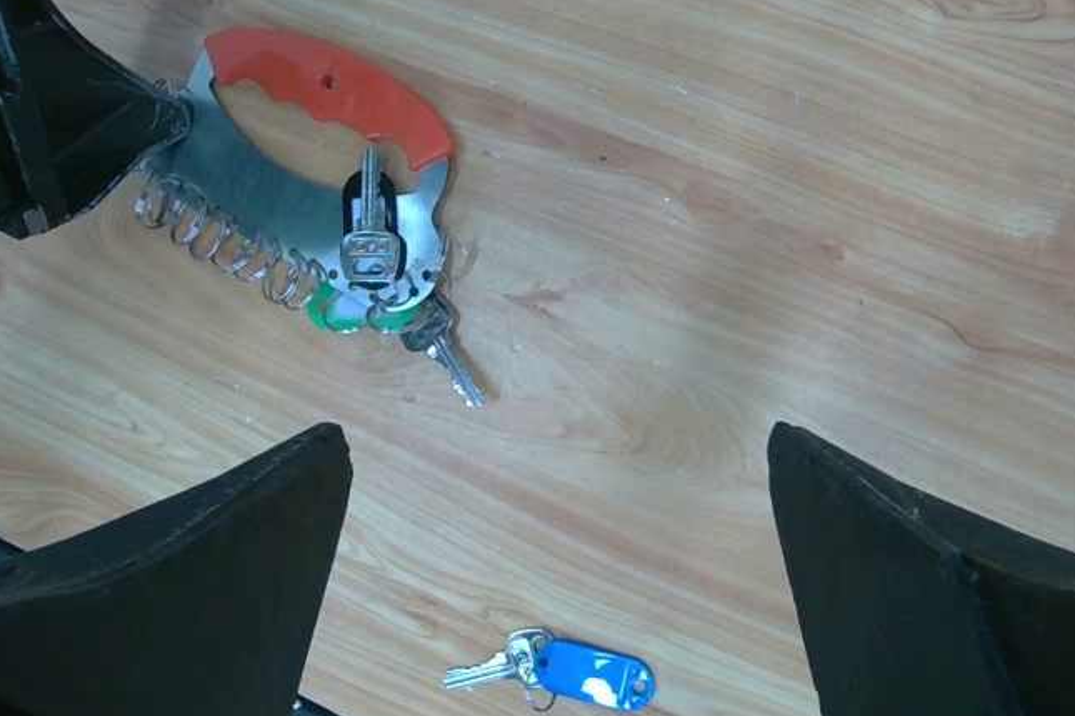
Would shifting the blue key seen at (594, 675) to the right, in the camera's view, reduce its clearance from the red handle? no
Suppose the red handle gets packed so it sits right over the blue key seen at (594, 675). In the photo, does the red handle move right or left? right
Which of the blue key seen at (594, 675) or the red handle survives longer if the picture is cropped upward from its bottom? the red handle
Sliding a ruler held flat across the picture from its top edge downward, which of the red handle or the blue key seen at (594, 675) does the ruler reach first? the red handle
